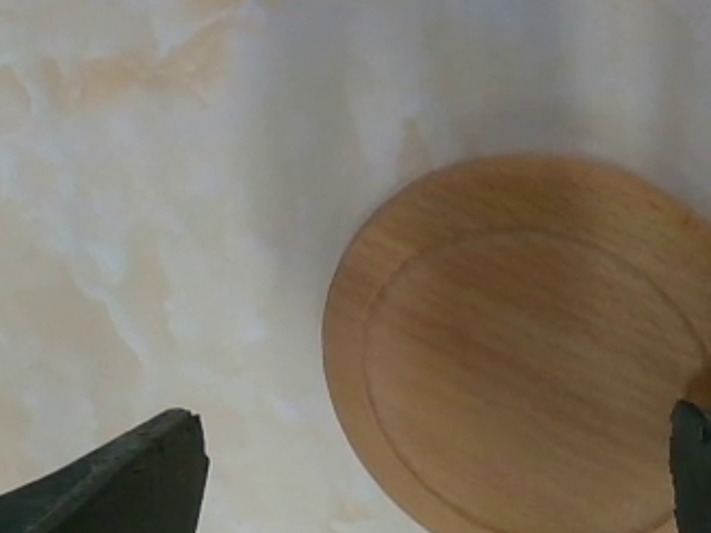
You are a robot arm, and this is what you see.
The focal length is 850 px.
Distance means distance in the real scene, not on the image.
* **distance between the spot at pixel (124, 102) and the spot at pixel (267, 256):** 0.044 metres
* **viewer distance to the round wooden coaster at (558, 367):** 0.155 metres
* **the spot at pixel (631, 382) camera depth:** 0.150 metres
* **the spot at pixel (200, 189) observed depth:** 0.183 metres
* **distance camera to the spot at pixel (289, 172):** 0.171 metres
* **range to the spot at pixel (287, 375):** 0.193 metres
* **camera distance the spot at pixel (63, 425) minus the spot at pixel (124, 102):** 0.054 metres
